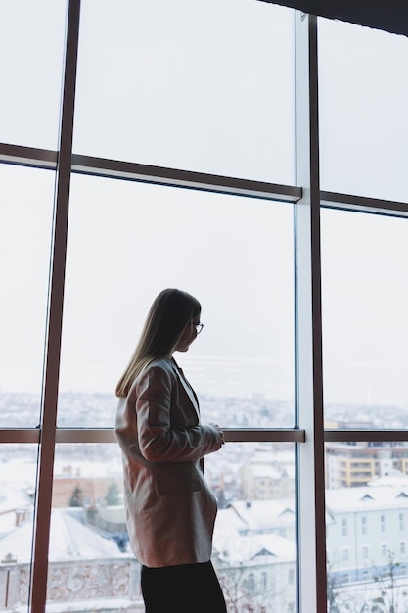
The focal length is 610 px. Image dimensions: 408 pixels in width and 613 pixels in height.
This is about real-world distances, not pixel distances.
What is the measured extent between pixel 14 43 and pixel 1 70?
0.43 feet

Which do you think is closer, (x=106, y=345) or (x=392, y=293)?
(x=106, y=345)

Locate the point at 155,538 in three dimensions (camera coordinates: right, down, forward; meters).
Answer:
(-0.14, 0.67, 1.76)

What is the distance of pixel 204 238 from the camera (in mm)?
2529

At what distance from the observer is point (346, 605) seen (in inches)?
101

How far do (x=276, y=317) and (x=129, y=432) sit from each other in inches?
38.2

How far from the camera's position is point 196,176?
98.4 inches

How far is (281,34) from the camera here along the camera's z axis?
2816mm

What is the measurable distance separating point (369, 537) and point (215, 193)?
1.62m

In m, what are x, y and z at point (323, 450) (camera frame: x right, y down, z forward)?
(0.49, 0.59, 2.49)

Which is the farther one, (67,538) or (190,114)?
(190,114)

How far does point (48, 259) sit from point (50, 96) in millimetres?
655

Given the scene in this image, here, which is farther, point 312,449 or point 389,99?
point 389,99

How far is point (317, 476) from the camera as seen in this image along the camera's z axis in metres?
2.46

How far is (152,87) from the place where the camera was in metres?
2.54

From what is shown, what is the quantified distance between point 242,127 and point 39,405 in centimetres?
145

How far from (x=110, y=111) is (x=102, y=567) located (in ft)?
5.79

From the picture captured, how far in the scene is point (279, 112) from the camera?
2760 mm

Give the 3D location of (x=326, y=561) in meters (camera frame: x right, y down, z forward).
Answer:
(0.50, 1.04, 2.47)

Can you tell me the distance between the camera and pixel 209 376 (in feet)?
7.98

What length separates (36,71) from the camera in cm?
238
